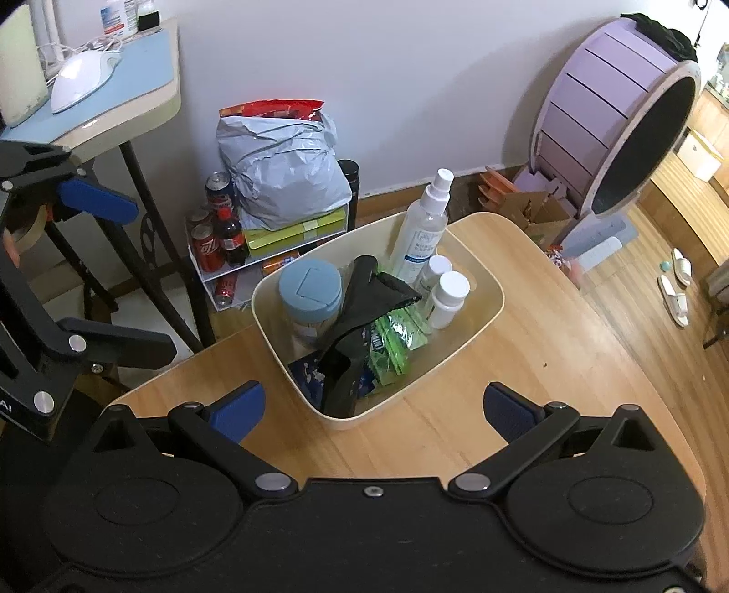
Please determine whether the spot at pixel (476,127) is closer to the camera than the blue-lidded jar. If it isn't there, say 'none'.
No

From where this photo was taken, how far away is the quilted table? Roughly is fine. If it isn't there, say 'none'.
none

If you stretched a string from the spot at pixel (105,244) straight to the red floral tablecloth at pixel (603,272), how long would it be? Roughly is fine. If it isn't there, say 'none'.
none

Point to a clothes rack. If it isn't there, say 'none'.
none

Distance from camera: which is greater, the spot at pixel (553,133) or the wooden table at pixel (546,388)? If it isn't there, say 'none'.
The spot at pixel (553,133)

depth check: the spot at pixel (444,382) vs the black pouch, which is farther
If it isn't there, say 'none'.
The spot at pixel (444,382)

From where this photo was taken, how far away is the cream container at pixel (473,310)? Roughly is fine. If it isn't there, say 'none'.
33 cm

